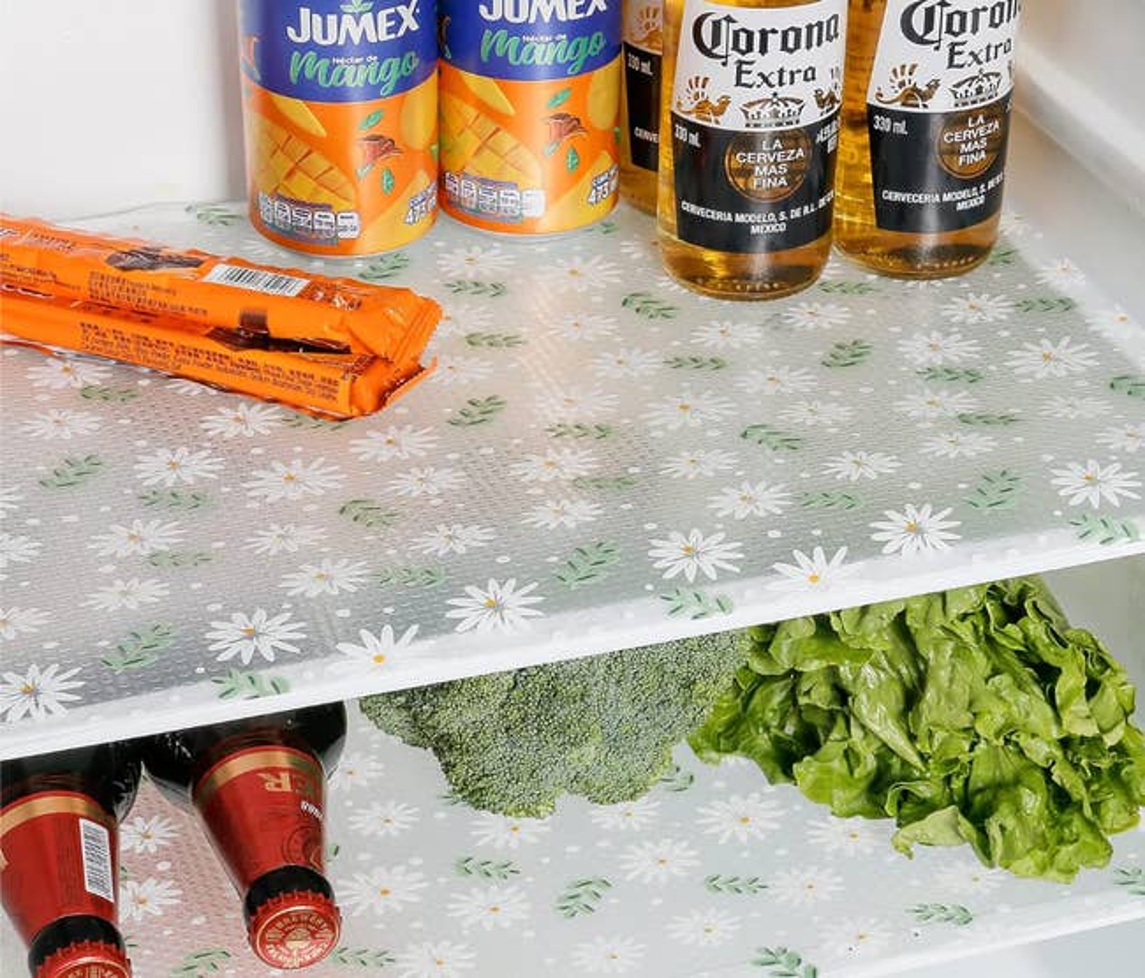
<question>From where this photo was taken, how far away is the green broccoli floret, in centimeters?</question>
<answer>The depth is 87.4 cm.</answer>
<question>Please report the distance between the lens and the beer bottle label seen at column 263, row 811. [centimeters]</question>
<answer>It's about 82.4 cm away.</answer>
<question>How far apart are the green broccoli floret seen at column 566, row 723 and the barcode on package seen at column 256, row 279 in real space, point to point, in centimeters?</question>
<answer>17.6 cm</answer>
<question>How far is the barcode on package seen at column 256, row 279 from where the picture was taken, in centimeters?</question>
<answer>84.0 cm.</answer>
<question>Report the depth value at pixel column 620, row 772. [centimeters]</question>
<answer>The camera is 90.6 cm from pixel column 620, row 772.</answer>
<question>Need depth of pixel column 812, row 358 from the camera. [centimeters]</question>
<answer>I'd say 85.9 cm.</answer>
